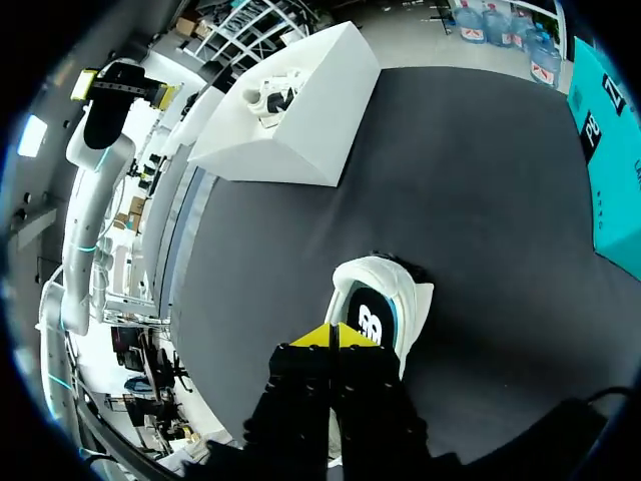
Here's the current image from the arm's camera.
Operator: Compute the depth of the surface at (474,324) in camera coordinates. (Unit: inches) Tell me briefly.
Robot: Measured from the camera, the surface at (474,324) is 7.3 inches away.
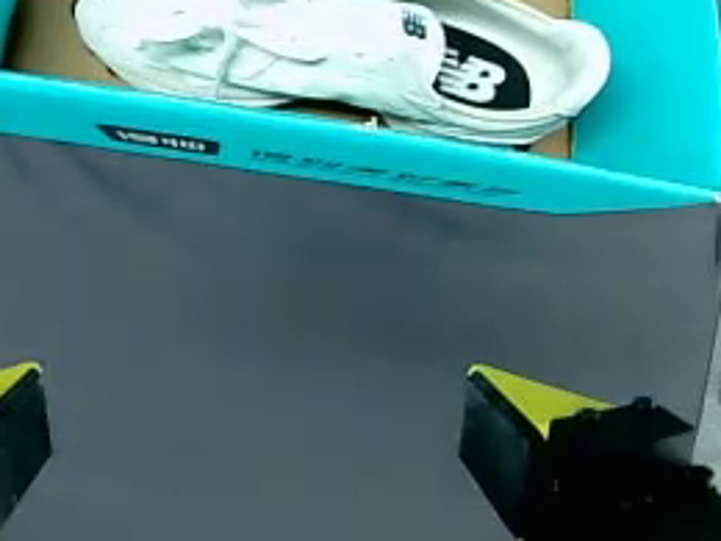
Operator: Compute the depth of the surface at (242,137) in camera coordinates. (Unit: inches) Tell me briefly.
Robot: Measured from the camera, the surface at (242,137) is 9.3 inches away.
